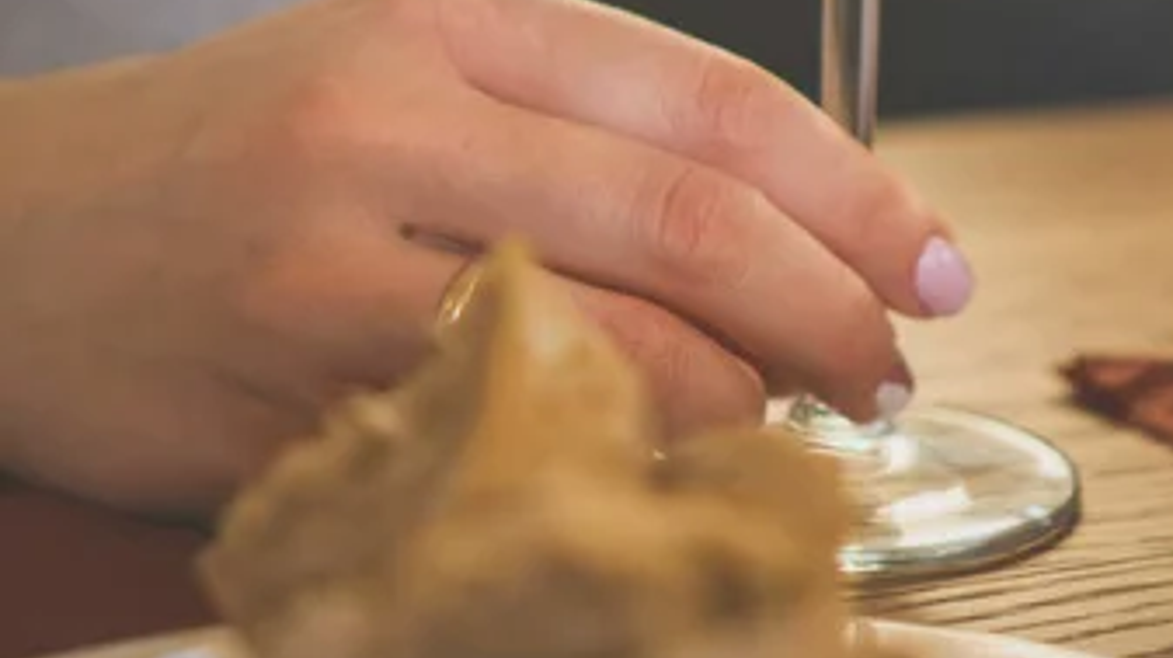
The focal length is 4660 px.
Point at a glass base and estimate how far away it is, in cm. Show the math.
Position in the image: (941, 489)
Endpoints: (788, 426), (1077, 506)
Size in the image = sqrt((1077 - 788)^2 + (506 - 426)^2) = 300 px
Actual size ≈ 4.0 cm
Depth = focal length * actual size / size in the image = 4660 * 4.0 / 300 = 62.1 cm
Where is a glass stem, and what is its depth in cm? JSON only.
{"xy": [851, 102], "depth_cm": 66.1}
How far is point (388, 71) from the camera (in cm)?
61.6
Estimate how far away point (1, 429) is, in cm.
62.5
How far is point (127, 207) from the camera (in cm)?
62.7
